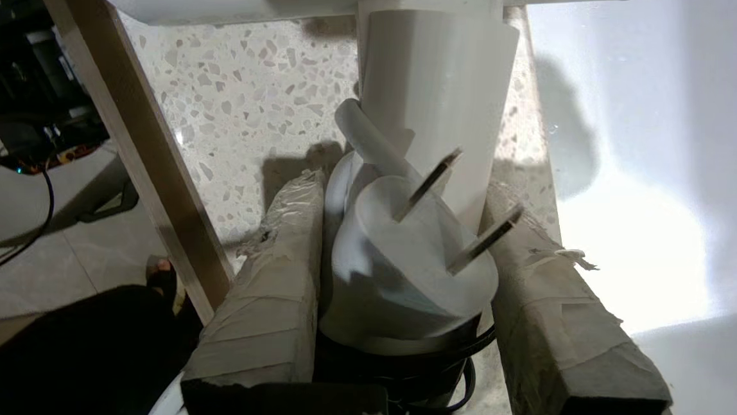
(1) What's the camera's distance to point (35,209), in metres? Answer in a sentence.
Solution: The range from the camera to point (35,209) is 0.834 metres.
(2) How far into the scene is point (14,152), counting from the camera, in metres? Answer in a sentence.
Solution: Point (14,152) is at a depth of 0.900 metres.
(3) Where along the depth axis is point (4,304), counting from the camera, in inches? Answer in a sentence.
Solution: The range from the camera to point (4,304) is 47.8 inches.
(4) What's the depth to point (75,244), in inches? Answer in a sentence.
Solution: In camera coordinates, point (75,244) has a depth of 44.5 inches.
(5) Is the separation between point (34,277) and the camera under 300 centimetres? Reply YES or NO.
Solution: YES
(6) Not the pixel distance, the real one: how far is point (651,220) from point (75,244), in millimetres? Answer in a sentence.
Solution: The estimated distance from point (75,244) to point (651,220) is 1313 millimetres.
